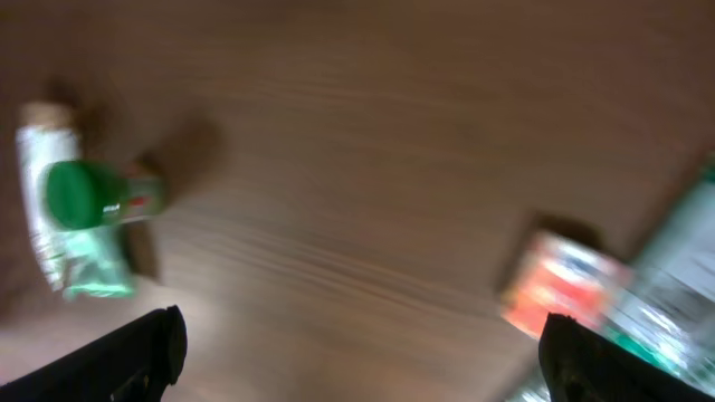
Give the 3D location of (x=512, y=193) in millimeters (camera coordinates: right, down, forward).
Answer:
(124, -5, 285)

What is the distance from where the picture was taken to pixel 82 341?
47.2 cm

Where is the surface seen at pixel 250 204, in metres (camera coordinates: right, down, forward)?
(-0.104, 0.005, 0.365)

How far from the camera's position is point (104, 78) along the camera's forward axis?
0.415 meters

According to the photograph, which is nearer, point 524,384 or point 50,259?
point 524,384

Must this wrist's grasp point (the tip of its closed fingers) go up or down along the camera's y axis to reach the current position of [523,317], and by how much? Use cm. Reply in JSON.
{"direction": "down", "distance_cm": 5.6}

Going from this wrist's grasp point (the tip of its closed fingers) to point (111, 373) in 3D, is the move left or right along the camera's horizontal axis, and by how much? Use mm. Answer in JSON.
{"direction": "left", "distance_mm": 47}

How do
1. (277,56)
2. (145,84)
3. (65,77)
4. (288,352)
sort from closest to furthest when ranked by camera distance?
(277,56)
(288,352)
(145,84)
(65,77)

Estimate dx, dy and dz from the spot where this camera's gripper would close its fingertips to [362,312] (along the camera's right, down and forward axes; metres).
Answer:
(0.008, 0.069, 0.241)

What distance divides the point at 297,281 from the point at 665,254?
0.293 meters

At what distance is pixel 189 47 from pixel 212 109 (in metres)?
0.070

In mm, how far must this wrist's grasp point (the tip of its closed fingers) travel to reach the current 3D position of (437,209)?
224

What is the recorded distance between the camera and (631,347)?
25.5cm

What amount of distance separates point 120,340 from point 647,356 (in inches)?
12.69

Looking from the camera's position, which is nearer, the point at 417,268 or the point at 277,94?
the point at 417,268

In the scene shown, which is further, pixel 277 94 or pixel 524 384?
pixel 277 94

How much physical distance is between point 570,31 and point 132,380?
12.61 inches

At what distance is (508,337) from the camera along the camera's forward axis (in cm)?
29.6

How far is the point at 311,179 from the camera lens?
1.119ft

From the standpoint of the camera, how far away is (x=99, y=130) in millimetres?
424

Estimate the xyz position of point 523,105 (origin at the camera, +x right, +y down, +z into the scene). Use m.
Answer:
(0.130, -0.072, 0.277)

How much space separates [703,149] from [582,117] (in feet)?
0.250

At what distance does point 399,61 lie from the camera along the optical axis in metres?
0.304

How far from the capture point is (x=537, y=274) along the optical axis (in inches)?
10.57

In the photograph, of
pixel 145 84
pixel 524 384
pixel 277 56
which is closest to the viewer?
pixel 524 384

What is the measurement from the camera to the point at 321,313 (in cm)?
35.0

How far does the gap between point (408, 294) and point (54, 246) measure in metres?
0.408
